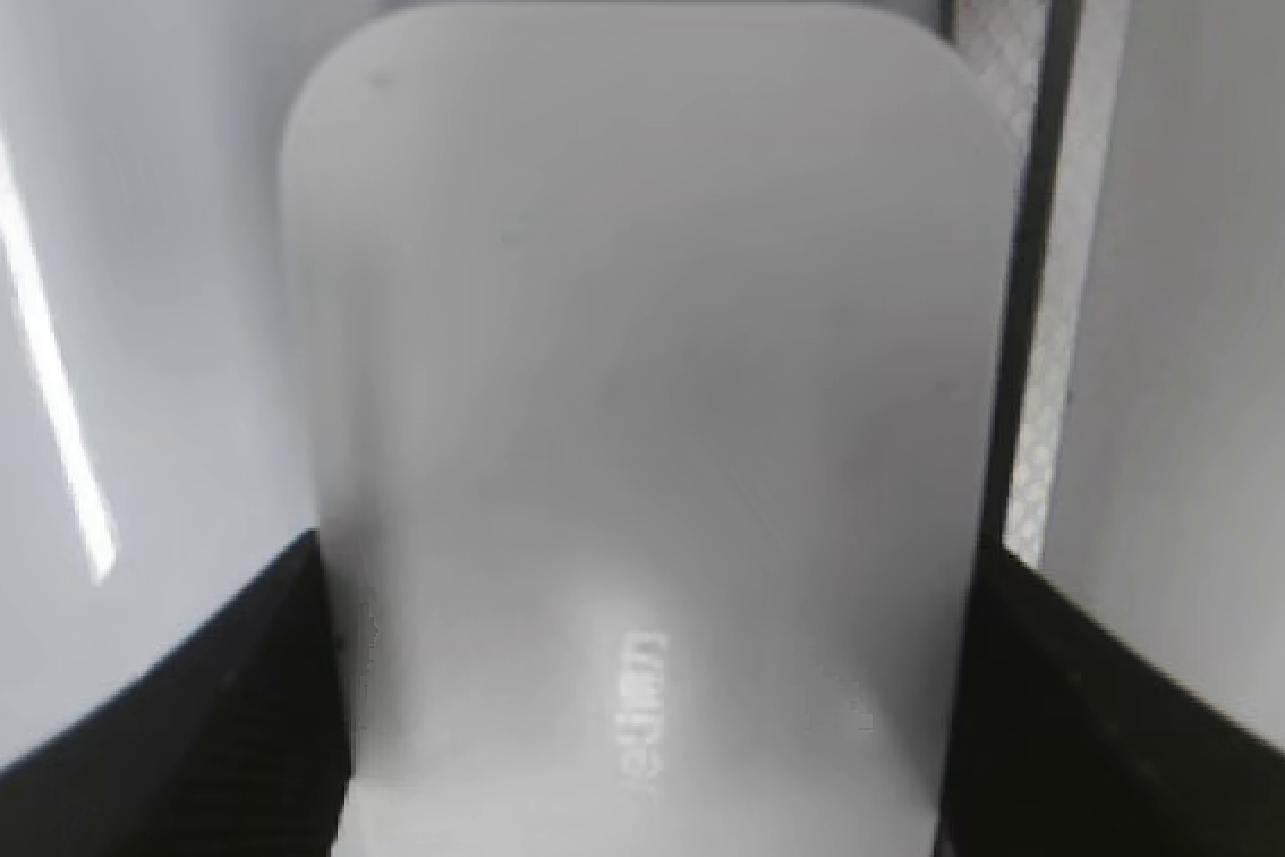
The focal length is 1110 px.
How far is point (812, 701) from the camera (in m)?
0.110
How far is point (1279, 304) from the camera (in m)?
0.131
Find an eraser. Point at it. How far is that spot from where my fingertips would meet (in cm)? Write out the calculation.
Where the fingertips would meet: pixel (640, 597), depth ≈ 12.1 cm
Eraser: pixel (647, 474), depth ≈ 10.2 cm
Ahead = object depth − fingertip depth = 10.2 − 12.1 = -1.9 cm
Right of the fingertips ≈ 0.1 cm
Down from the fingertips ≈ -1.5 cm
Distance = √(ahead² + right² + down²) = √((-1.9)² + 0.1² + (-1.5)²) = 2.4 cm
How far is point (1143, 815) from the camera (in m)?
0.071
